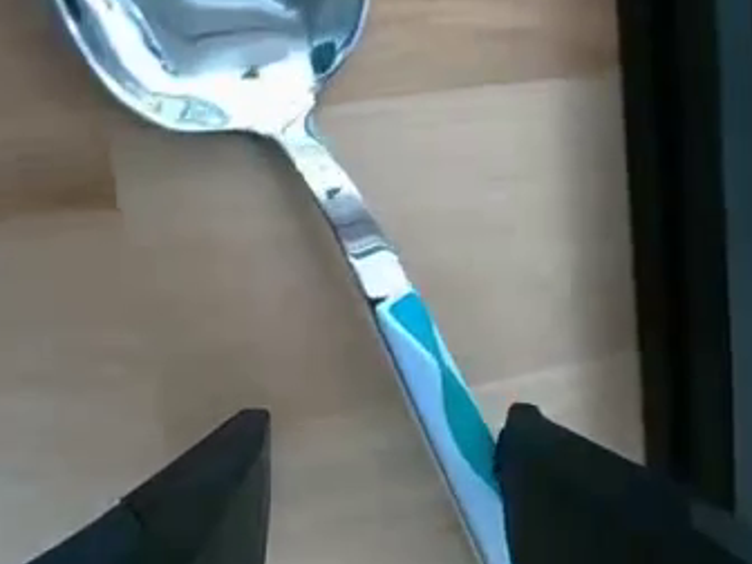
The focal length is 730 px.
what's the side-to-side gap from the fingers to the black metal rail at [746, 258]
2.1 in right, more or less.
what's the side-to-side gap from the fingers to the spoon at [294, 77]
0.6 in left, more or less.
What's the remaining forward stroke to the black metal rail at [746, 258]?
About 0.5 in along the axis.
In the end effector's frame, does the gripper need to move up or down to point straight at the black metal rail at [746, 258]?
Move the gripper up.
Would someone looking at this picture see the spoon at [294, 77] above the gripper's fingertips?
Yes.
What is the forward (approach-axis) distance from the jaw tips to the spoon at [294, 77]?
0.4 in forward.
